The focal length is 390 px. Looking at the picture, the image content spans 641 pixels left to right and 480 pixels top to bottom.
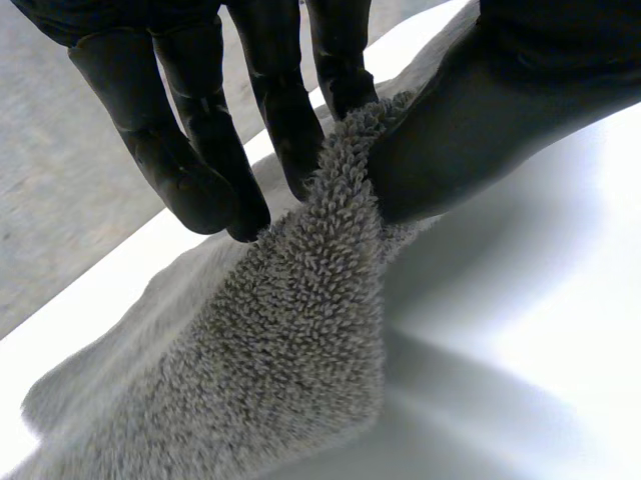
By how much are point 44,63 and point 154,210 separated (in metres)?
0.235

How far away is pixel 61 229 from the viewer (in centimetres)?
54.7

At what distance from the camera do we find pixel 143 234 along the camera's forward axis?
568 mm

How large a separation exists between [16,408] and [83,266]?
0.848 feet

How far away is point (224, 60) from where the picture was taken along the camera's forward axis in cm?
65.2

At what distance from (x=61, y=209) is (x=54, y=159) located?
68 millimetres

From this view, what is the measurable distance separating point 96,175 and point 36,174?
0.233 feet

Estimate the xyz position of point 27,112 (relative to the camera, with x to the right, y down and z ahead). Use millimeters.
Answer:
(-382, -170, 506)

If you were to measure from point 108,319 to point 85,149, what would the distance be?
28.7 centimetres

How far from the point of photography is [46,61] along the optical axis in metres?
0.511

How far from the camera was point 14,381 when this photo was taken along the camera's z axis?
1.292 ft

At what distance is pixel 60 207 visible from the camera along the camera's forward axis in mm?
542

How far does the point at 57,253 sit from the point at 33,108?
0.195 meters

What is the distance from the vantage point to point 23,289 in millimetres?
530

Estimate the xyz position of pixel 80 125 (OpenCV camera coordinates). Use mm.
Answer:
(-336, -165, 543)

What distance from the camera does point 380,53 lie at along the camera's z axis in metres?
0.722

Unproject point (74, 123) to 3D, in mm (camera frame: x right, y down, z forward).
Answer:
(-341, -166, 538)

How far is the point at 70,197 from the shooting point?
21.58 inches
